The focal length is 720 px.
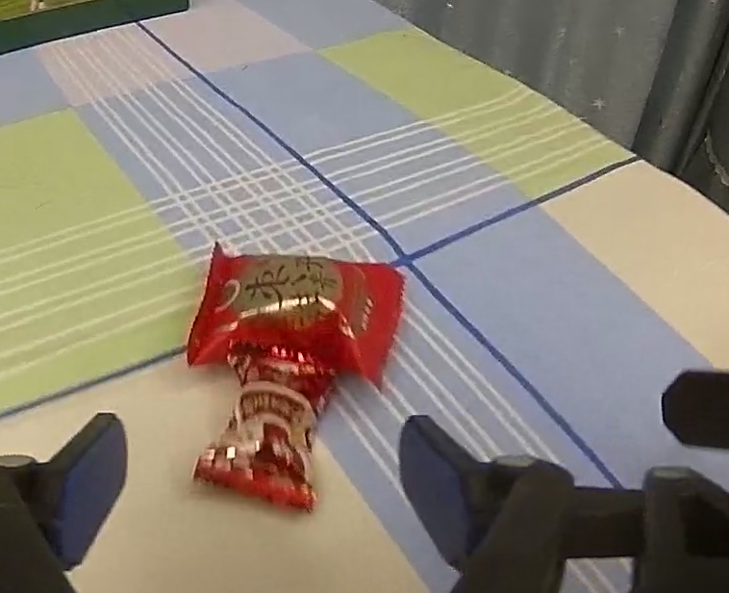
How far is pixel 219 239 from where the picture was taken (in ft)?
0.895

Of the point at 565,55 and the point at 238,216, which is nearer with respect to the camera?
the point at 238,216

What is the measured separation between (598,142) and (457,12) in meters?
0.674

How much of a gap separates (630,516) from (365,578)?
0.112 m

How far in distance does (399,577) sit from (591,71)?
39.78 inches

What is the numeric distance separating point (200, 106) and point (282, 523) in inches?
9.00

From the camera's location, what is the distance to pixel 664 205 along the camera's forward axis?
33.0 cm

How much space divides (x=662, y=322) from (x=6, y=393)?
0.243 m

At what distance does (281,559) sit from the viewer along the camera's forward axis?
0.607 feet

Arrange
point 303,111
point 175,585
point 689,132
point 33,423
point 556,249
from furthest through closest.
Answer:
point 689,132 → point 303,111 → point 556,249 → point 33,423 → point 175,585

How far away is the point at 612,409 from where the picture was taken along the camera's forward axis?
0.237 metres

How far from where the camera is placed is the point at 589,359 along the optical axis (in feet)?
0.829

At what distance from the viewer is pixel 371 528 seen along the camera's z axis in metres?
0.195

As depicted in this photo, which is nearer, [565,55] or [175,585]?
[175,585]

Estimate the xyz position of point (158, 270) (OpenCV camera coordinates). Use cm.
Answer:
(-7.6, -0.9, 25.7)

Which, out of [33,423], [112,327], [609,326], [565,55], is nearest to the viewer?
[33,423]

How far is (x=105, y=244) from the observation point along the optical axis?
0.264 meters

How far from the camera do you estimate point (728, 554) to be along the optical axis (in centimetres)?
8.0

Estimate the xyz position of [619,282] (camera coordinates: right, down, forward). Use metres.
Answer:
(0.106, -0.005, 0.285)

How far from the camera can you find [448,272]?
10.86 inches

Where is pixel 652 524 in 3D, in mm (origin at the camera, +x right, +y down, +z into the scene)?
(37, 29, 83)

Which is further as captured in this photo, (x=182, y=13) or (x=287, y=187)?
(x=182, y=13)

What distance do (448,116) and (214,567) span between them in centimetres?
26.0
